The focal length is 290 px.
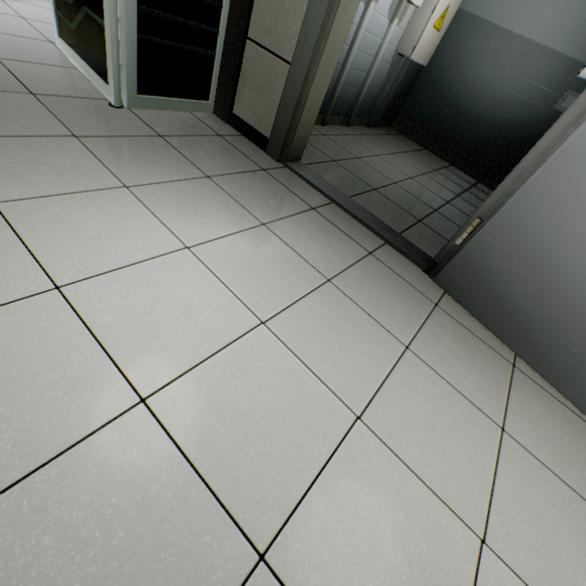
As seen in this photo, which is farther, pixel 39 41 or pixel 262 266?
pixel 39 41

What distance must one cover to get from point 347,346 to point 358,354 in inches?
2.2

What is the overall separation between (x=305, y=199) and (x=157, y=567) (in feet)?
6.39

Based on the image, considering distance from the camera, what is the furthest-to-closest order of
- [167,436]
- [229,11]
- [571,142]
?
[229,11]
[571,142]
[167,436]

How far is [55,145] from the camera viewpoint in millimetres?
1486

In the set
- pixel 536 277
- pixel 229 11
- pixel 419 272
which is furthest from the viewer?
pixel 229 11

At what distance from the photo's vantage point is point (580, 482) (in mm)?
1206

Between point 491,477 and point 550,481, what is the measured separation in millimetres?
312

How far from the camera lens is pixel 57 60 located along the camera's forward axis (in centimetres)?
216

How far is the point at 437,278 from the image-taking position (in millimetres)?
1832

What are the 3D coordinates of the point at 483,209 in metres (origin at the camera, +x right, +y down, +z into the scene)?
(1.06, -0.47, 1.63)

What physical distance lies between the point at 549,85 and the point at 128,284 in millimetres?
5486

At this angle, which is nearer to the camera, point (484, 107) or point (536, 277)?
point (536, 277)

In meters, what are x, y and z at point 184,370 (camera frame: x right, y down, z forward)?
(-0.35, 0.25, 0.94)

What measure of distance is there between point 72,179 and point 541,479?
2.37 metres

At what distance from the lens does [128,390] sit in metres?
0.84

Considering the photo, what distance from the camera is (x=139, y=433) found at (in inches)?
30.8

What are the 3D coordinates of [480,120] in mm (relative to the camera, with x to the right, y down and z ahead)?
(2788, -2570, 4363)

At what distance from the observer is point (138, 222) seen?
4.34 feet

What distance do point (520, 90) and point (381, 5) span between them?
2412 mm

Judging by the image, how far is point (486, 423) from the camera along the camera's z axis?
49.0 inches

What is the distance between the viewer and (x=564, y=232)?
4.43ft

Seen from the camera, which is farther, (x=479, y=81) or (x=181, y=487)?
(x=479, y=81)
